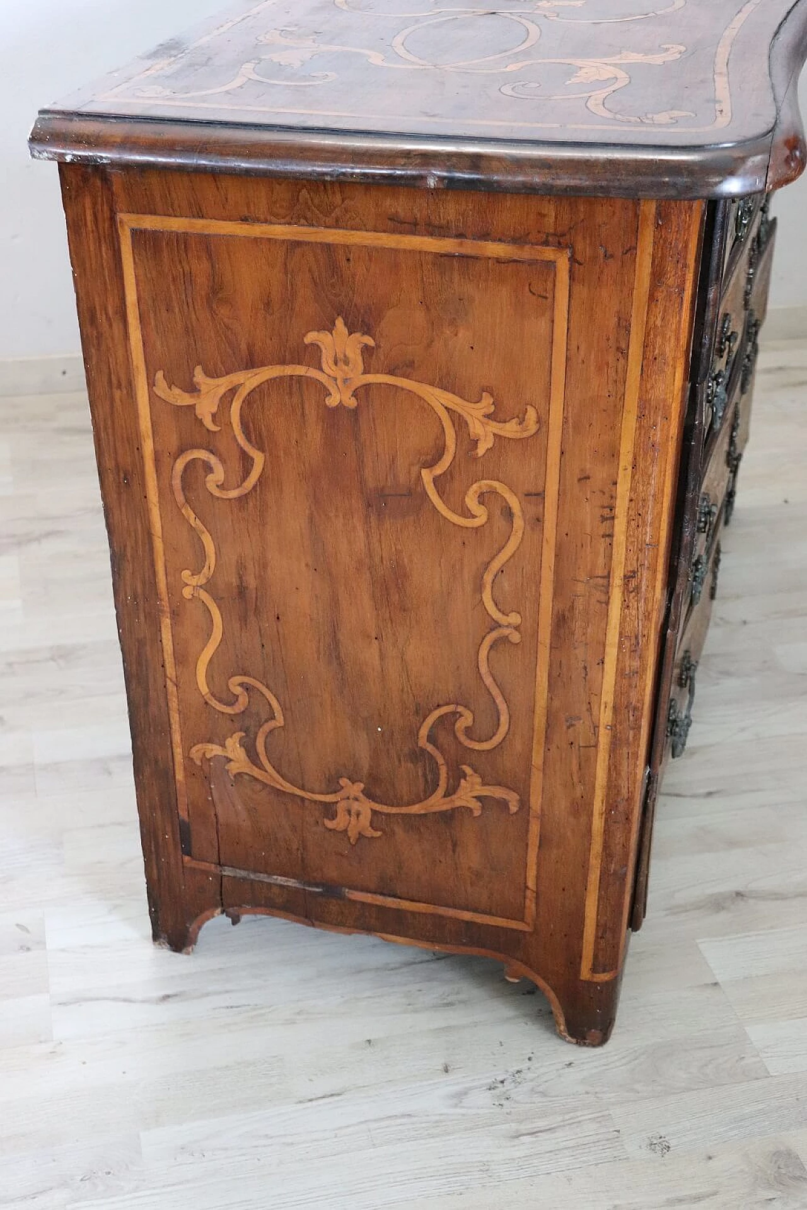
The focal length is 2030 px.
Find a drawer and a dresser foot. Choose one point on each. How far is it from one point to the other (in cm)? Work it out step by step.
Drawer: at (691, 662), depth ≈ 206.5 cm
Dresser foot: at (185, 911), depth ≈ 194.8 cm
Difference in the image plane ≈ 55.4 cm
Depth difference = 206.5 − 194.8 = 11.7 cm
Distance = √(difference in the image plane² + depth difference²) = √(55.4² + 11.7²) = 56.6 cm
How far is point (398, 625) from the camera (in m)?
1.733
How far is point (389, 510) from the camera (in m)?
1.678
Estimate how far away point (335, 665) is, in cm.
177.0
